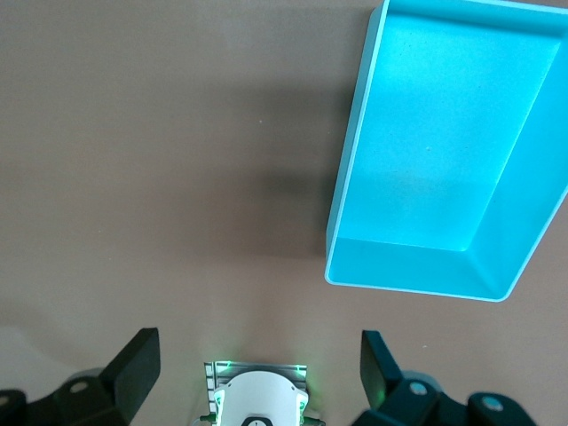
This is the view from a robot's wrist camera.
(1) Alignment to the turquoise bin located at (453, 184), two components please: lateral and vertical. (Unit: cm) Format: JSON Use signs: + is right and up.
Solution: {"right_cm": 24.4, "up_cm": 6.5}
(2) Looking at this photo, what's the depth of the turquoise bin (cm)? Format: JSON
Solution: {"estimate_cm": 47.2}
